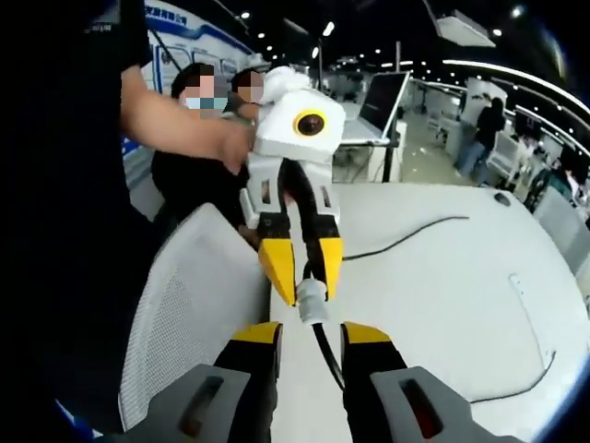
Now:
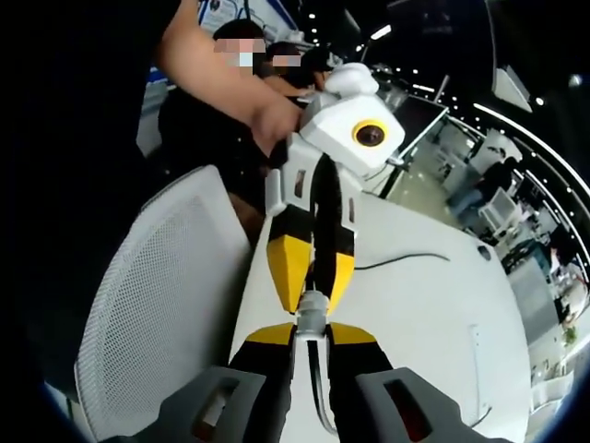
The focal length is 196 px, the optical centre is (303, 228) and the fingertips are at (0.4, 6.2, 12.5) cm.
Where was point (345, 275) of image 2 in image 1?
[333, 256]
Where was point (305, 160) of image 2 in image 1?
[266, 170]
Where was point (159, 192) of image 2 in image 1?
[166, 240]
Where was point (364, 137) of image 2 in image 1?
[306, 129]
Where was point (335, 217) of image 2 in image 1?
[310, 208]
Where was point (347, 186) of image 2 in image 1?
[315, 178]
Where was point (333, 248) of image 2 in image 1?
[316, 236]
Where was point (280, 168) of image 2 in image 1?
[245, 185]
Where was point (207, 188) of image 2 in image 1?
[209, 224]
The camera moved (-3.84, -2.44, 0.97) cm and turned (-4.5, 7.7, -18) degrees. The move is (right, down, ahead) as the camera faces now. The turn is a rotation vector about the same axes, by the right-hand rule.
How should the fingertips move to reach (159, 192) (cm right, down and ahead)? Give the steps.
Match in image 1: (166, 240)
Lens distortion: noticeable, but triangulation still works here
Corrected for the turn = (166, 240) rotated by (4.5, -7.7, 18) degrees = (128, 173)
Parallax in x = 128 - 159 = -31 px
Pixels from centre = 128 - 303 = -175 px
Depth = (focal length * move right - pixels from centre * move ahead) / parallax = (196 * (-3.84) - (-175) * 0.97) / (-31) = (-752.64 - (-169.75)) / (-31) = -582.89 / (-31) = 18.8 cm
Right of the camera ≈ -17.5 cm
Down from the camera ≈ -4.4 cm
Offset = (right, down, depth) - fingertips = (-17.5, -4.4, 18.8) - (0.4, 6.2, 12.5) = (-17.9, -10.6, 6.3) cm
If I closed now, would that point be between the fingertips? no
